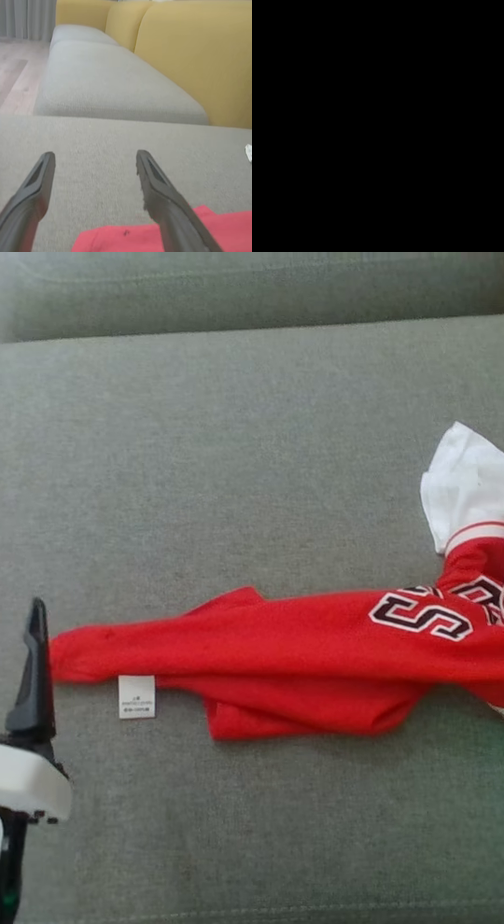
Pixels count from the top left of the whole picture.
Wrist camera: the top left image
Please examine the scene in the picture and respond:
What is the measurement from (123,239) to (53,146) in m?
0.185

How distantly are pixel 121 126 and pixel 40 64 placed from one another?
6.481 feet

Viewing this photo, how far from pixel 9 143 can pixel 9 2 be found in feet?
11.896

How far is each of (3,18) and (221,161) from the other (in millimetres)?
3770

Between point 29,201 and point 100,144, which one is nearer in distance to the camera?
point 29,201

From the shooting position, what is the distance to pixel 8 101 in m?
1.221

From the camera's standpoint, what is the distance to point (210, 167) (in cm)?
34.1

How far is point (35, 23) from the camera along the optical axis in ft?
10.521

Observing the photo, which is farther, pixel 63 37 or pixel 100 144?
pixel 63 37

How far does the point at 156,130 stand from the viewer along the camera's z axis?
43.0cm

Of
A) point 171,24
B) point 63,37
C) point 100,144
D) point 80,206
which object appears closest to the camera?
point 80,206

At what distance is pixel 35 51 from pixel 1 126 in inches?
100.82

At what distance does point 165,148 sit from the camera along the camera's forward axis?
365 millimetres

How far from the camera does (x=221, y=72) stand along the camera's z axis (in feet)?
2.463

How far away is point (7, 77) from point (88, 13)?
1457 mm

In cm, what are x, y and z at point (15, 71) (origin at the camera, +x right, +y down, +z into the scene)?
(-97.1, -48.4, 173.5)

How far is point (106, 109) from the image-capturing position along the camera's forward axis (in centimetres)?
59.8

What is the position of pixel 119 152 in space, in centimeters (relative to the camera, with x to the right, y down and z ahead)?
(-1.0, 4.2, 33.0)

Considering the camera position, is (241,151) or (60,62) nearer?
(241,151)

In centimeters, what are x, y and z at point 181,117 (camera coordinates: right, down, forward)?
(17.0, -2.4, 67.6)

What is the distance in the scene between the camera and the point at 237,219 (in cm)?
23.2

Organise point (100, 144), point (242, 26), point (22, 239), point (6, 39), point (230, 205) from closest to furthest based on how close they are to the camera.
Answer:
point (22, 239), point (230, 205), point (100, 144), point (242, 26), point (6, 39)

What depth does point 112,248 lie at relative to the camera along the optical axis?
17.4 cm
